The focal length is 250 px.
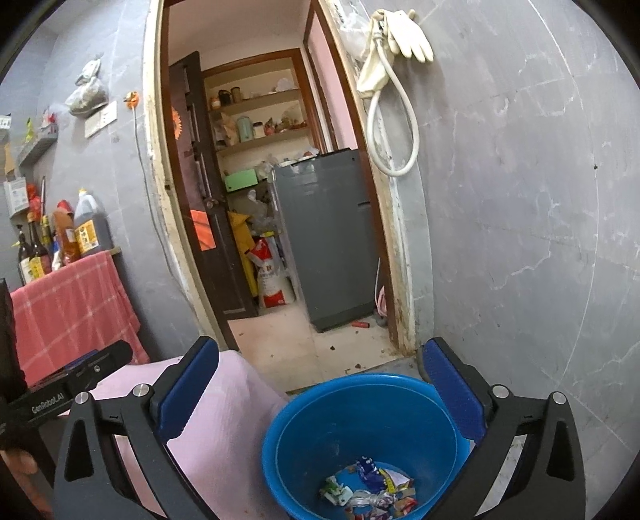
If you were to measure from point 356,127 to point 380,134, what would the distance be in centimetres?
12.9

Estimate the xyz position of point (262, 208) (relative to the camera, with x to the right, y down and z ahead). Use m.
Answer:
(-0.391, -0.415, 1.684)

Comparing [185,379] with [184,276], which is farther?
[184,276]

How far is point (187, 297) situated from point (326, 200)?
28.55 inches

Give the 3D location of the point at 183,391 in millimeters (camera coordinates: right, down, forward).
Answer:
(-49, 46, 72)

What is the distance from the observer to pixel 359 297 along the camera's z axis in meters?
1.26

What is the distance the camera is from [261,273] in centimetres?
167.5

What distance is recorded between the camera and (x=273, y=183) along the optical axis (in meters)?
1.06

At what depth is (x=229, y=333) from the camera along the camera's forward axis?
92.9cm

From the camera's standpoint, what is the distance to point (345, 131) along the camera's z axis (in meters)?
1.40

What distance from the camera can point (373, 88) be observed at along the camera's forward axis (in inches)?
21.48

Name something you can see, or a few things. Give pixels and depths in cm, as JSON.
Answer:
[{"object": "blue bucket", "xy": [296, 408], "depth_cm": 33.2}]

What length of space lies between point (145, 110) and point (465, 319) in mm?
1273

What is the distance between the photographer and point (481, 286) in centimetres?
56.9

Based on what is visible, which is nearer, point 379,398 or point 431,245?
point 379,398

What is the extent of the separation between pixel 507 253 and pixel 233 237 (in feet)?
4.81

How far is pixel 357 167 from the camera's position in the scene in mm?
1099

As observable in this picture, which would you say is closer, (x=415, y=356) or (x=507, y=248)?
(x=507, y=248)
